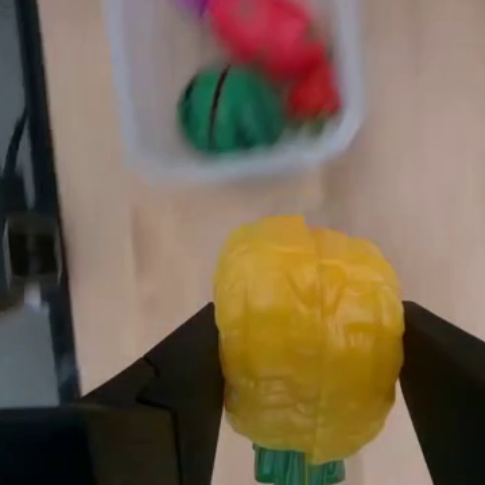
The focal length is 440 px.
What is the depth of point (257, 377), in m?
0.086
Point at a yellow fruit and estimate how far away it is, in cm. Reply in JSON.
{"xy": [307, 305], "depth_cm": 8.4}
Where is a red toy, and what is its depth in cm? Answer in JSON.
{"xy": [263, 27], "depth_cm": 23.4}
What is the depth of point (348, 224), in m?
0.277
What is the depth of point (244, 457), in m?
0.293
